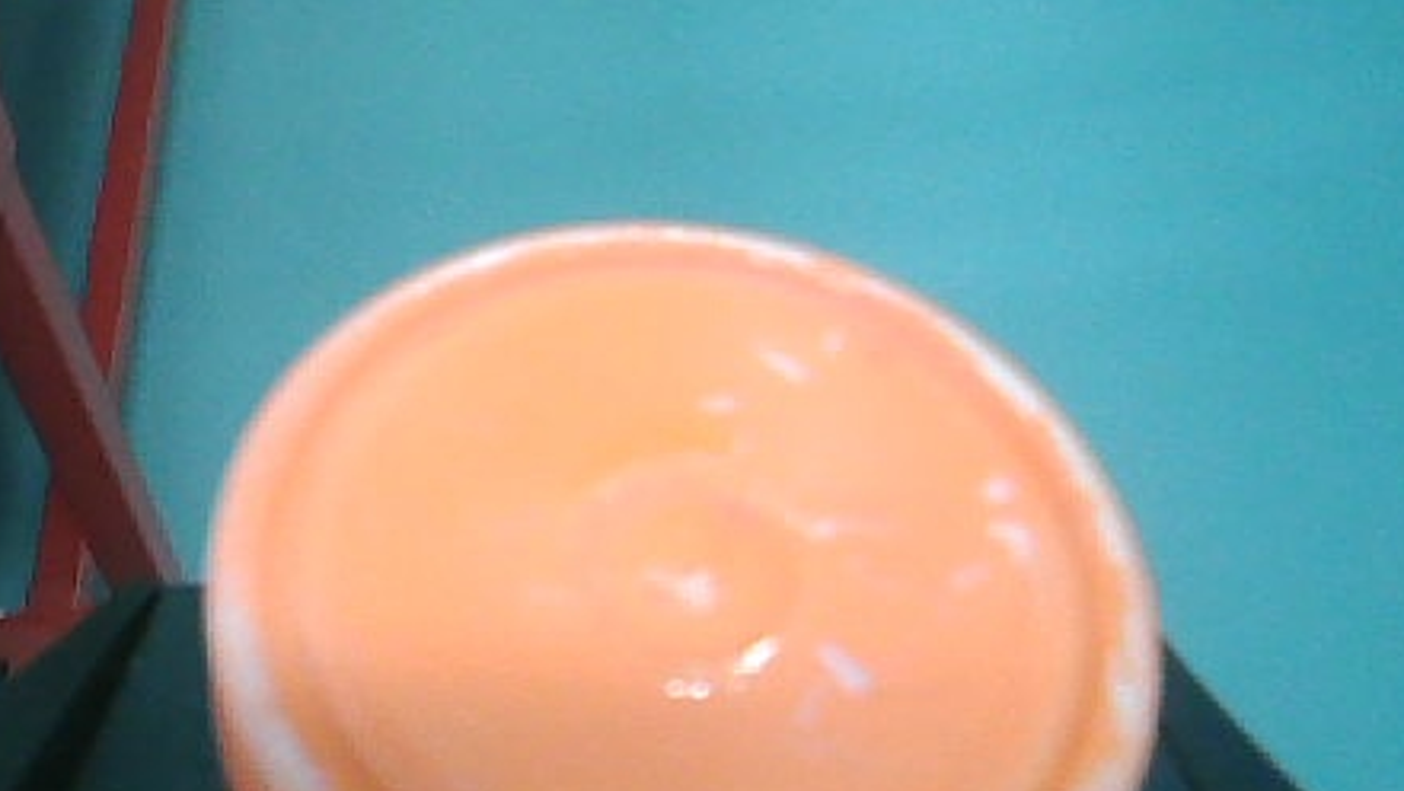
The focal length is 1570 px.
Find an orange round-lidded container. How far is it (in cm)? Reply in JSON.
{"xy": [681, 604], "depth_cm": 8.4}
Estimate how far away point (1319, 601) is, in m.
1.268
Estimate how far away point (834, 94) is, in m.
1.724
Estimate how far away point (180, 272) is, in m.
1.587
